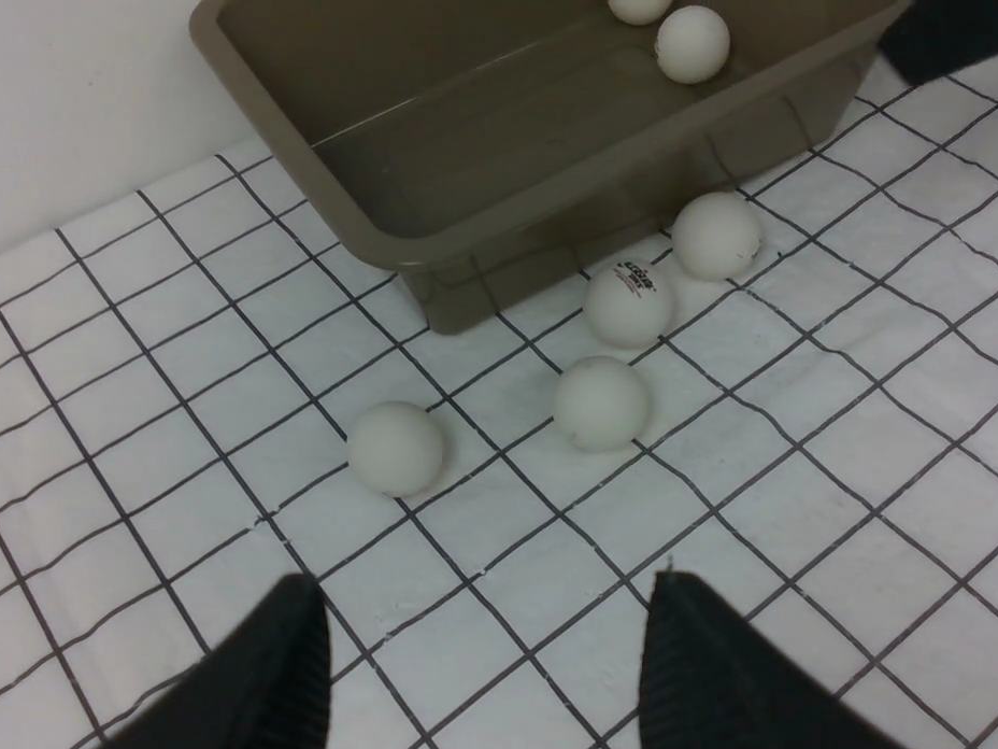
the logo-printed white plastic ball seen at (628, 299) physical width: 4.0 centimeters
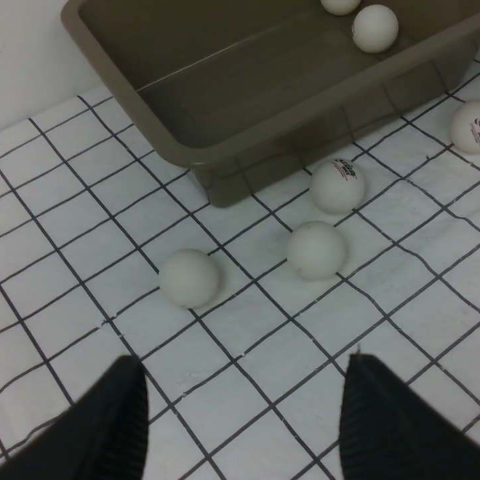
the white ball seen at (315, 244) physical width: 3.9 centimeters
